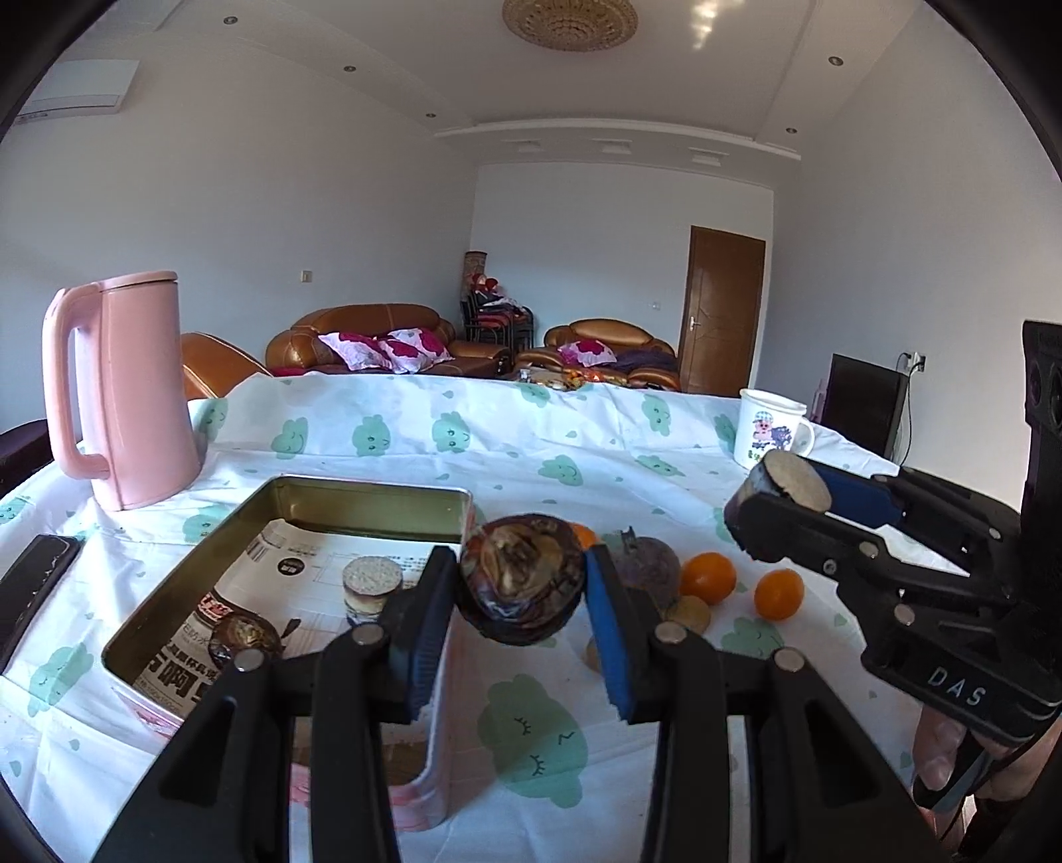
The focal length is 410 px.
To slide the loose oranges at [709, 577] toward the centre of the photo, which side of it should I push, left or right?
right
Which side of the loose oranges at [709, 577], right or left, should a spoon go if it must sit between the loose oranges at [709, 577] and the dark passion fruit at [524, 585] in the picture?
left
